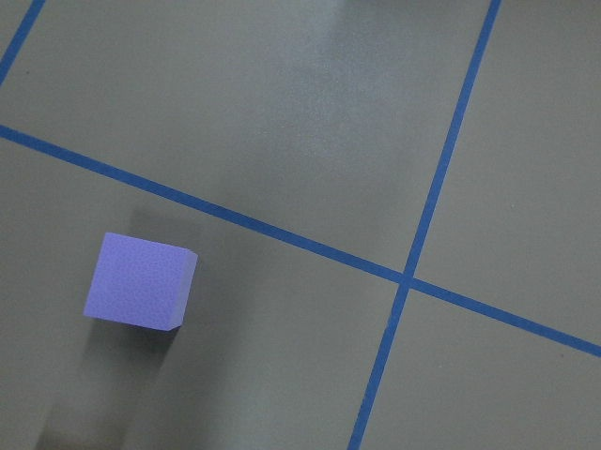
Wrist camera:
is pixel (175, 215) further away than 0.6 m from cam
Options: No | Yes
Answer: No
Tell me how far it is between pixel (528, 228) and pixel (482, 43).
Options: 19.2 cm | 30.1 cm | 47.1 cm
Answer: 19.2 cm
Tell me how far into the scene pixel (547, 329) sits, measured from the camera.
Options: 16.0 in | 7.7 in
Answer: 16.0 in
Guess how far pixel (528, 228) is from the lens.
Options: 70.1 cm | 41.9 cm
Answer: 41.9 cm
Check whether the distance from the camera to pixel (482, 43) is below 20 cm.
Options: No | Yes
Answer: No
